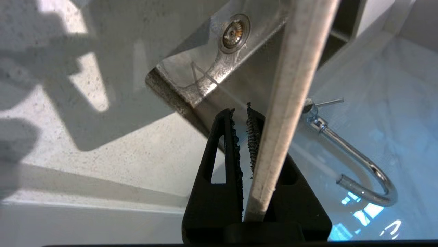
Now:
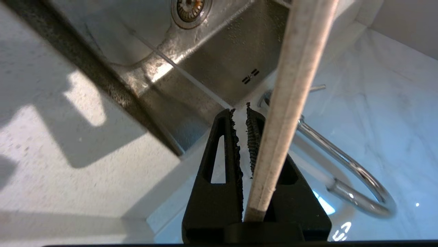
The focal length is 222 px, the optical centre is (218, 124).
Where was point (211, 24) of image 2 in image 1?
[249, 46]
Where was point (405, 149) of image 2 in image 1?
[422, 150]
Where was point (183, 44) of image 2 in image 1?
[227, 65]
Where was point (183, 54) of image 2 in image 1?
[227, 72]
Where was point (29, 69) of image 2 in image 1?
[159, 115]
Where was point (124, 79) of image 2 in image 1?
[184, 95]
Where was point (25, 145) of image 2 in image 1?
[149, 152]
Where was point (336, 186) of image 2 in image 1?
[342, 180]
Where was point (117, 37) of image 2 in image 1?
[181, 68]
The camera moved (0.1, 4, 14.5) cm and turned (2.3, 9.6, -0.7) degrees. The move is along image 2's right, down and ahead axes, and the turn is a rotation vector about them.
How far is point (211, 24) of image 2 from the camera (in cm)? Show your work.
Match in image 1: (249, 46)
Lens distortion: small
Corrected for the turn = (249, 46) rotated by (-2.3, -9.6, 0.7) degrees = (212, 57)
Parallax in y = 57 − 24 = 33 px
Pixels from centre = 57 − 124 = -67 px
Depth = (focal length × move down − pixels from centre × move ahead) / parallax = (222 × 4 − (-67) × 14.5) / 33 = (888 − (-971.5)) / 33 = 1859.5 / 33 = 56.3 cm
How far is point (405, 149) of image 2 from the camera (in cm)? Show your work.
Match in image 1: (422, 150)
Lens distortion: too large to triangulate
Estimated depth ≈ 50.8 cm
